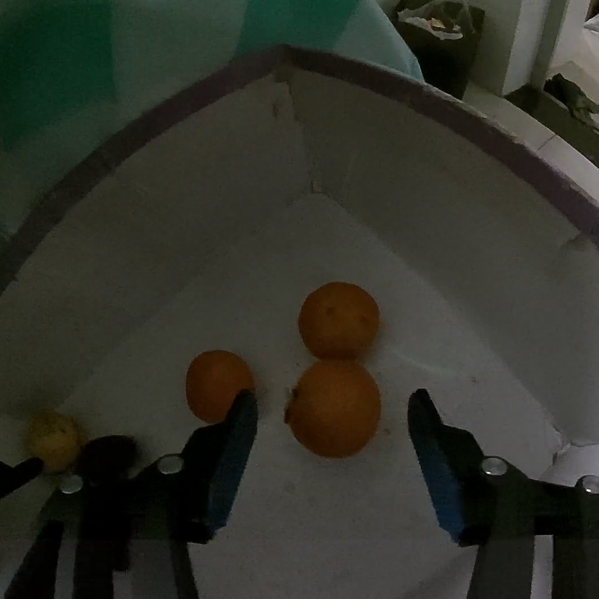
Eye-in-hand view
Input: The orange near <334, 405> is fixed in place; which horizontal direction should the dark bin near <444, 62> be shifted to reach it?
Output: left
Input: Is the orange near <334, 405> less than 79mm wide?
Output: yes
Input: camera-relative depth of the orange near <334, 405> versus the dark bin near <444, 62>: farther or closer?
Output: closer
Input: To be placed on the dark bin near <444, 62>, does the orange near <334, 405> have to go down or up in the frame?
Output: up
